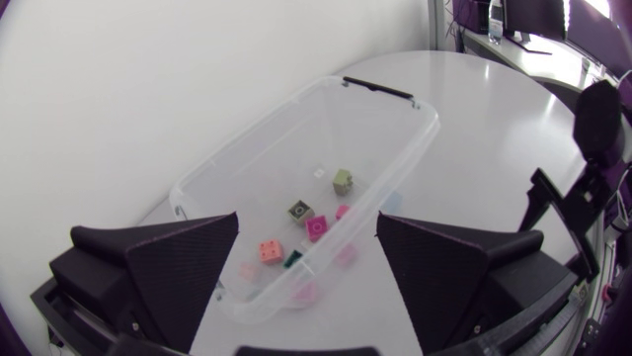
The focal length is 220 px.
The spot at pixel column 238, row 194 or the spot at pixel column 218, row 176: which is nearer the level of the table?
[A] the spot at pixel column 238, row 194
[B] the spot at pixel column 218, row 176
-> A
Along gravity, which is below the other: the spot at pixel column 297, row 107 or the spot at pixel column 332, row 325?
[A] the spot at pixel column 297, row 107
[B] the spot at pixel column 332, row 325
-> B
